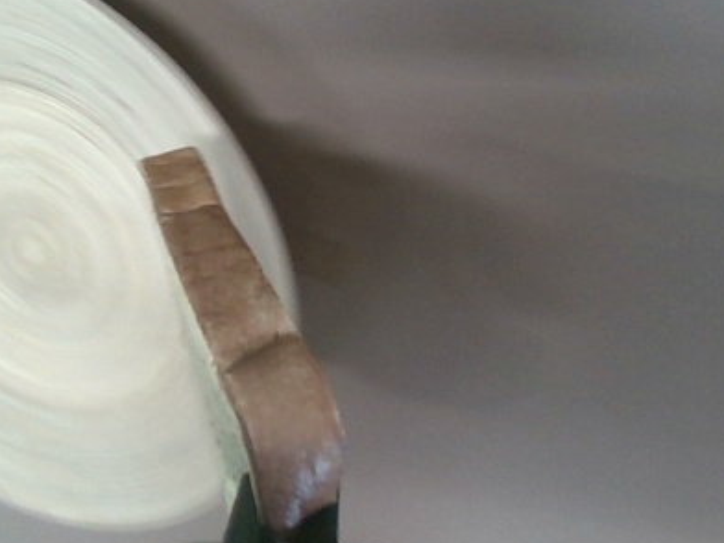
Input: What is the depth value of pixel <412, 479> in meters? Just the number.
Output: 0.380
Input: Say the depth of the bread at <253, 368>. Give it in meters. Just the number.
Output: 0.140
